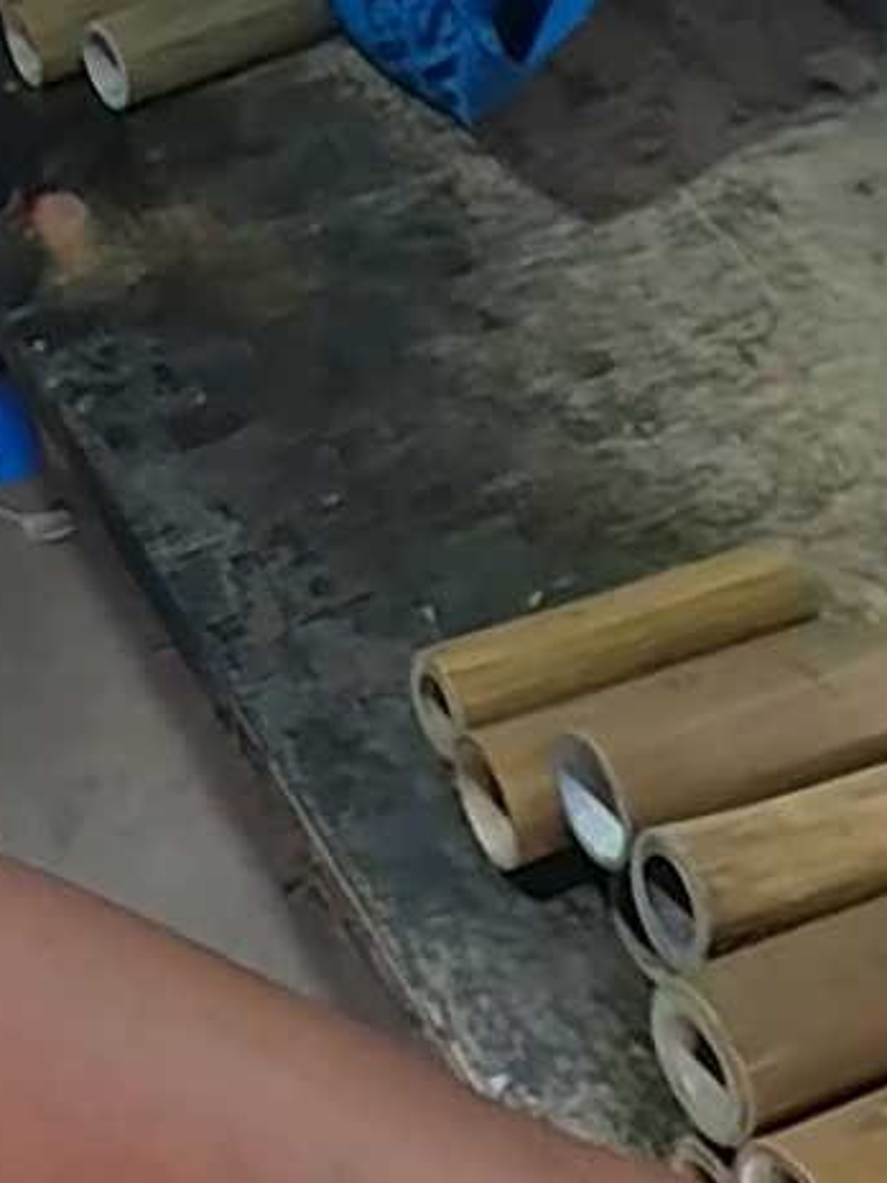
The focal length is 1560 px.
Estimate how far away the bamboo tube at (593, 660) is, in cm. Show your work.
Edges: (414, 711), (806, 561)
Physical span: about 18.8 cm
Span in the image = sqrt((806 - 414)^2 + (711 - 561)^2) = 420 px
Depth = focal length * physical span / span in the image = 1560 * 18.8 / 420 = 69.8 cm
